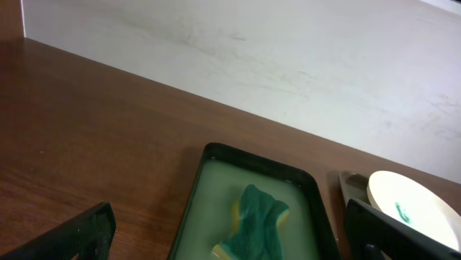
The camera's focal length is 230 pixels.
- Robot, is the sponge under 10 cm from your finger tips? (Y/N)
- N.
